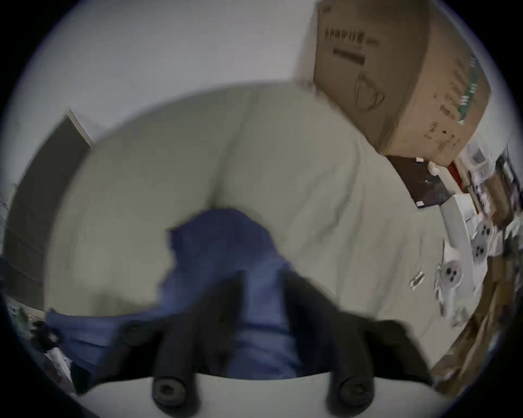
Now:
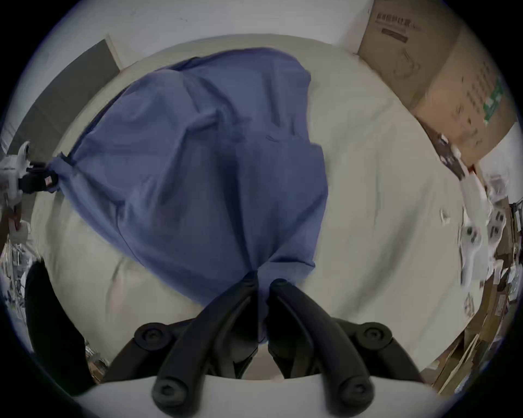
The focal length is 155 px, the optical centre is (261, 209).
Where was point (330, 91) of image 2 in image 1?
[282, 224]
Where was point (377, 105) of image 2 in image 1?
[340, 208]
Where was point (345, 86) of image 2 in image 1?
[301, 196]
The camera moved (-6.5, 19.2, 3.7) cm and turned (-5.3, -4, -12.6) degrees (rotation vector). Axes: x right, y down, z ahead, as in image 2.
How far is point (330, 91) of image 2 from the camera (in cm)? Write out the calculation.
In image 1: (282, 224)
Lens distortion: too large to triangulate
Depth ≈ 17.9 cm
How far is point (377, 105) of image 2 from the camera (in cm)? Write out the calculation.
In image 1: (340, 208)
Lens distortion: too large to triangulate
Depth ≈ 18.2 cm
